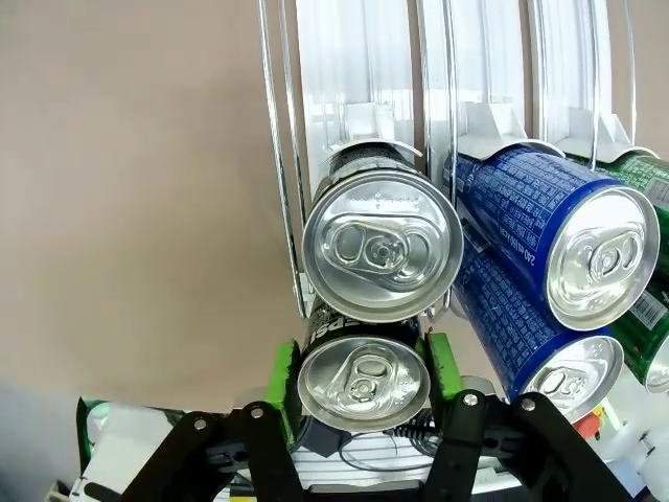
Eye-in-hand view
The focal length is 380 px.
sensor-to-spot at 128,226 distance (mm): 247
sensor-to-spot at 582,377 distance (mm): 117
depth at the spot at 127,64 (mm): 200
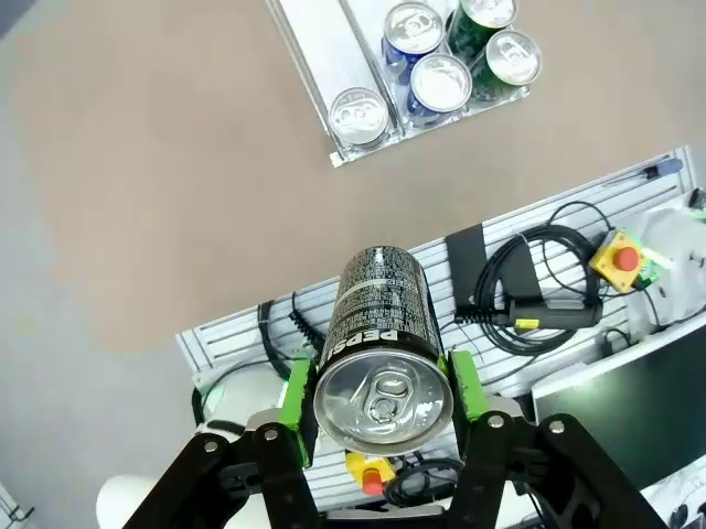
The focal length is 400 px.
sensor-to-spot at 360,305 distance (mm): 161
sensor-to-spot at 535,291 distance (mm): 616
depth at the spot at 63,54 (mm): 445
